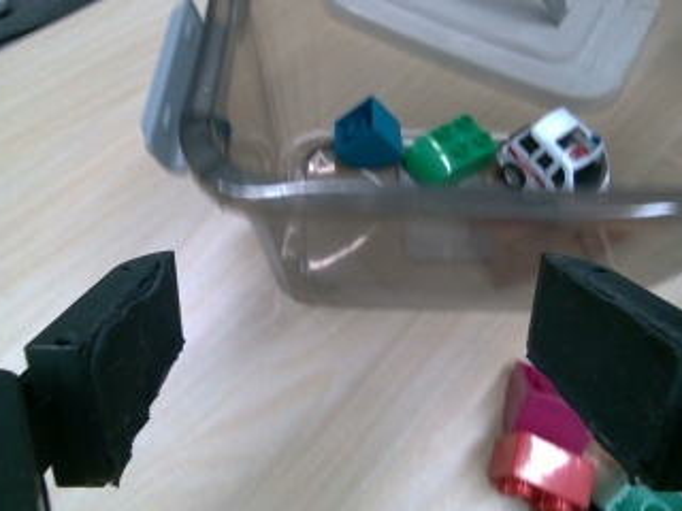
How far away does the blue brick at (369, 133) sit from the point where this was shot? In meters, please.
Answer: 0.277 m
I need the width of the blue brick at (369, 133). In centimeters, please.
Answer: 4.1 cm
